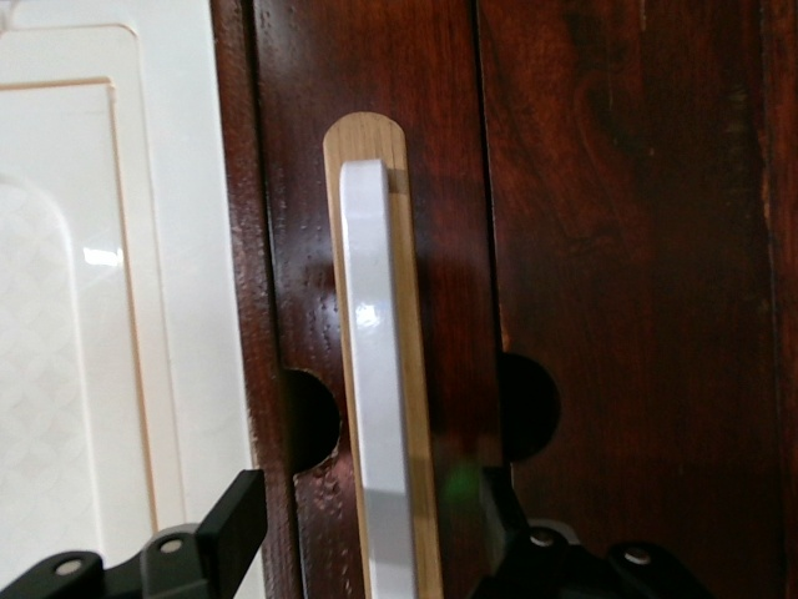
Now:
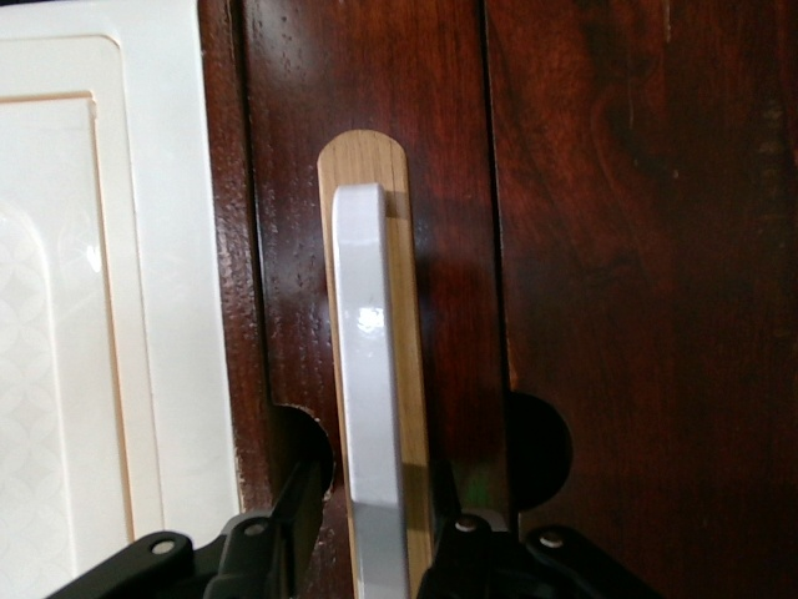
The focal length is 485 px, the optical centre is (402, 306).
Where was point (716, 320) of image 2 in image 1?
[688, 284]
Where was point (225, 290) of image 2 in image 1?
[237, 262]
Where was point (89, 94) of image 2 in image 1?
[107, 80]
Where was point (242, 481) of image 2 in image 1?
[255, 439]
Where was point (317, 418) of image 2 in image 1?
[324, 381]
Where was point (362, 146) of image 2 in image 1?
[364, 127]
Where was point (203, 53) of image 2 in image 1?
[215, 41]
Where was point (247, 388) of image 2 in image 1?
[259, 354]
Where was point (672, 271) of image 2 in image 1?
[649, 240]
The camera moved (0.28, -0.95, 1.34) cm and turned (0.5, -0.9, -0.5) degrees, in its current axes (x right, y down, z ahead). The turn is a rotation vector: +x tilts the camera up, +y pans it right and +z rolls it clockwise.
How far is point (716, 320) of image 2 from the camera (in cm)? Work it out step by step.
Same point in image 1: (688, 284)
Lens distortion: small
With the camera's turn undone = (688, 284) rotated by (-0.5, 0.9, 0.5) degrees = (698, 291)
Shift in y = 291 - 320 = -29 px
Pixels from centre = 291 - 306 = -15 px
Depth = (focal length * move down - pixels from centre * move ahead) / shift = (485 * (-0.95) - (-15) * 1.34) / (-29) = (-460.75 - (-20.1)) / (-29) = -440.65 / (-29) = 15.2 cm
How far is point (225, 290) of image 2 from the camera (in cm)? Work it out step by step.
Same point in image 1: (237, 262)
Lens distortion: small
With the camera's turn undone = (237, 262) rotated by (-0.5, 0.9, 0.5) degrees = (246, 265)
Shift in y = 265 - 290 = -25 px
Pixels from centre = 265 - 306 = -41 px
Depth = (focal length * move down - pixels from centre * move ahead) / shift = (485 * (-0.95) - (-41) * 1.34) / (-25) = (-460.75 - (-54.94)) / (-25) = -405.81 / (-25) = 16.2 cm
